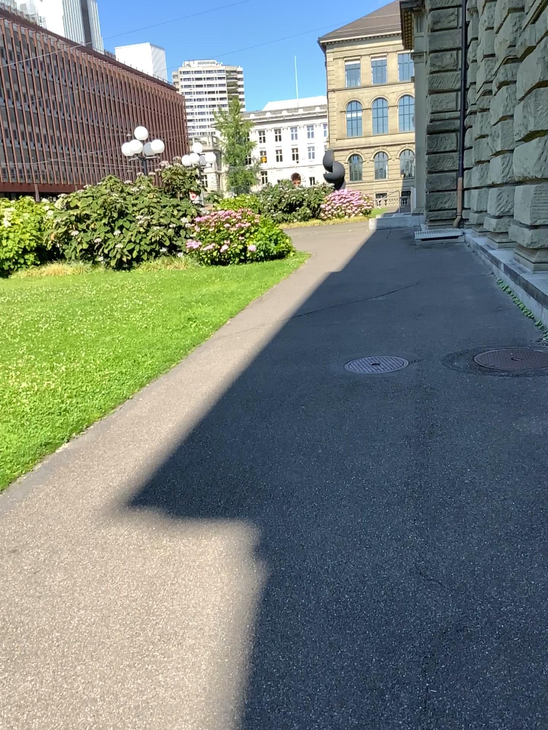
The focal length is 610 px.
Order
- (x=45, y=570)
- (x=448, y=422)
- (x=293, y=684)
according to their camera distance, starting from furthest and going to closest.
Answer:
(x=448, y=422) > (x=45, y=570) > (x=293, y=684)

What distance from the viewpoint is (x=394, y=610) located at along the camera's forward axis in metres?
2.20

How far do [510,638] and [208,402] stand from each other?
2965 mm

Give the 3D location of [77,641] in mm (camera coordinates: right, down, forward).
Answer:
(-703, 1023, 2186)

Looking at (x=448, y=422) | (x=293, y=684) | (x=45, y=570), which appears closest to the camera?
(x=293, y=684)

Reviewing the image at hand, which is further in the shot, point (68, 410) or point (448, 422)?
point (68, 410)

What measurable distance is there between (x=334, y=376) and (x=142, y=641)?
3.07 meters

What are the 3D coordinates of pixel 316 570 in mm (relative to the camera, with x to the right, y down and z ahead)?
(179, 869, 2477)

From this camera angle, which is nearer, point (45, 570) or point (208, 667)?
point (208, 667)

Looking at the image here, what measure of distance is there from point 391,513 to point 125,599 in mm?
1240

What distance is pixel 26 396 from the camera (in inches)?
186

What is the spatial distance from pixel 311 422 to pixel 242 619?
1.93 m

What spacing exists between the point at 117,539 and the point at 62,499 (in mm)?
592

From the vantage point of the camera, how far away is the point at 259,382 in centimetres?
497

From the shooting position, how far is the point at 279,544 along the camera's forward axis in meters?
2.68

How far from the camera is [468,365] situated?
4.91 m

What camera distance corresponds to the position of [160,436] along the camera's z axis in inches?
159

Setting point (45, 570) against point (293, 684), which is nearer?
point (293, 684)

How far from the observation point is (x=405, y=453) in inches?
137

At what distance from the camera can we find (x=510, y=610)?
84.1 inches

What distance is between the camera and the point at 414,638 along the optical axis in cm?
206

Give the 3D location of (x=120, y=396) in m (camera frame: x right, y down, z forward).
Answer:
(-1.22, 0.31, 4.86)

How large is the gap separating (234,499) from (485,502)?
1230mm
